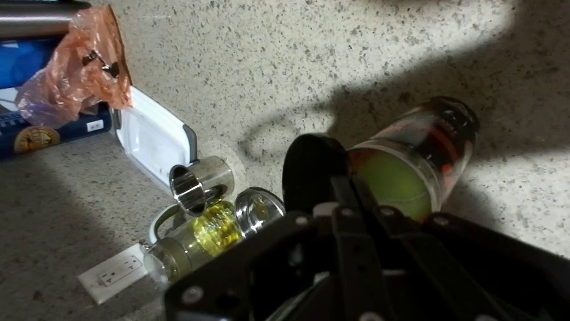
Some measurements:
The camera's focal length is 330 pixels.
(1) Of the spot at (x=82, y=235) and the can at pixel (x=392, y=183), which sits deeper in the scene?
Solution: the spot at (x=82, y=235)
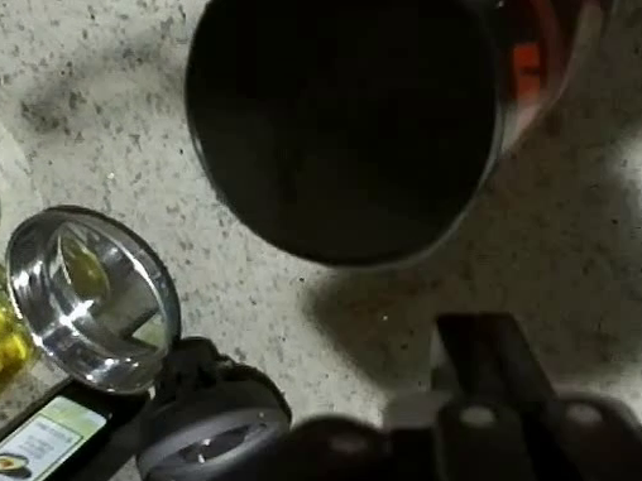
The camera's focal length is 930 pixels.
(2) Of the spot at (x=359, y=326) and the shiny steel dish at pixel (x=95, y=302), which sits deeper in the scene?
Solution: the shiny steel dish at pixel (x=95, y=302)
